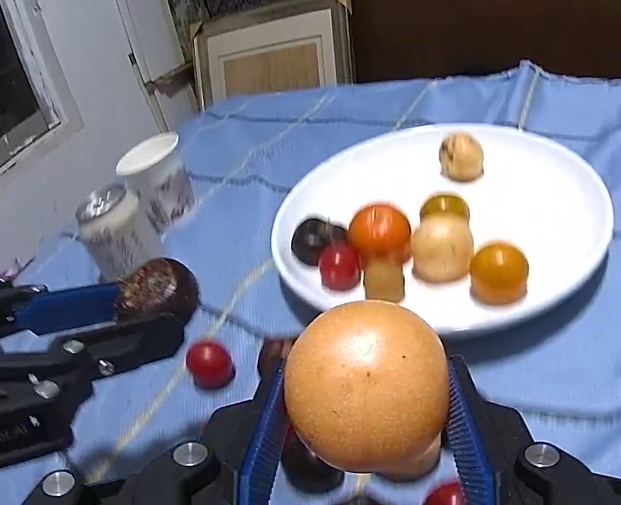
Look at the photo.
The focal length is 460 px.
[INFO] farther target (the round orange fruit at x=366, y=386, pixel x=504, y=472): The round orange fruit at x=366, y=386
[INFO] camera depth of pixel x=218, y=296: 36.4 centimetres
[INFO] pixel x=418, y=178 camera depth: 40.7 centimetres
